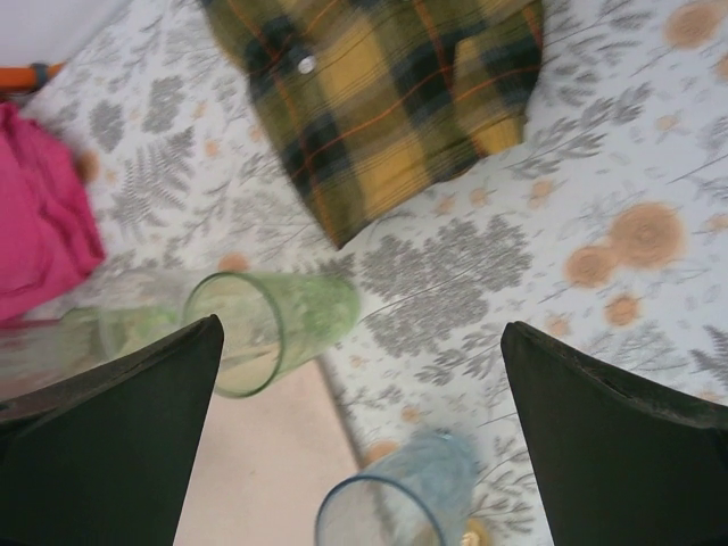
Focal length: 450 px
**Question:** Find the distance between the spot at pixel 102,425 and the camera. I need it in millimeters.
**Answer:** About 83 millimeters.

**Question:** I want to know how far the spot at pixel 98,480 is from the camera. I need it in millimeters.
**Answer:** About 82 millimeters.

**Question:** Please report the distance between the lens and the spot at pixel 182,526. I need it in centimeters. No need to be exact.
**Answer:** About 50 centimeters.

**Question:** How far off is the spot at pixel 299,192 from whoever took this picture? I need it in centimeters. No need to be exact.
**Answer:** About 39 centimeters.

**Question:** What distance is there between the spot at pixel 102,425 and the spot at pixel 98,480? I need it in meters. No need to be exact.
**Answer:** About 0.01 meters.

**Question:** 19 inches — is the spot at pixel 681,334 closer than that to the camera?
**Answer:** Yes.

